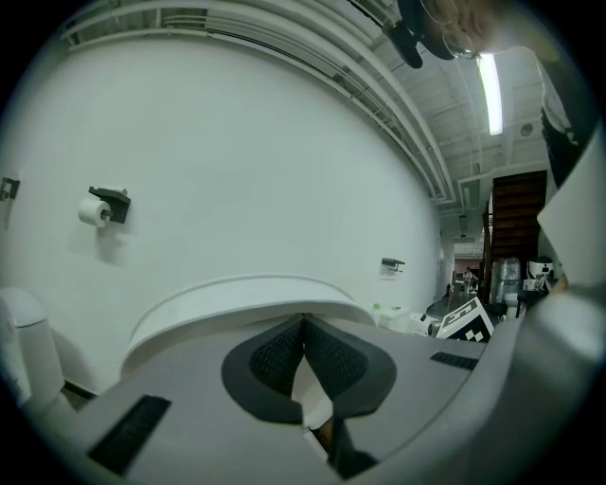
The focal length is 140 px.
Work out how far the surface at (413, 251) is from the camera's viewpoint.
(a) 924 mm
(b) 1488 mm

(b) 1488 mm

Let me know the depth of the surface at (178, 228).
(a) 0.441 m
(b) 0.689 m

(a) 0.441 m

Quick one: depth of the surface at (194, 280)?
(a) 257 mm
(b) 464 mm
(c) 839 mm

(b) 464 mm

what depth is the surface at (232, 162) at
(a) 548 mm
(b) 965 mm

(a) 548 mm

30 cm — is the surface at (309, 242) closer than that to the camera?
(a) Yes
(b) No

(b) No

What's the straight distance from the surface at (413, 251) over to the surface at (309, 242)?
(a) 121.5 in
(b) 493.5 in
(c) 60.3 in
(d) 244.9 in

(c) 60.3 in

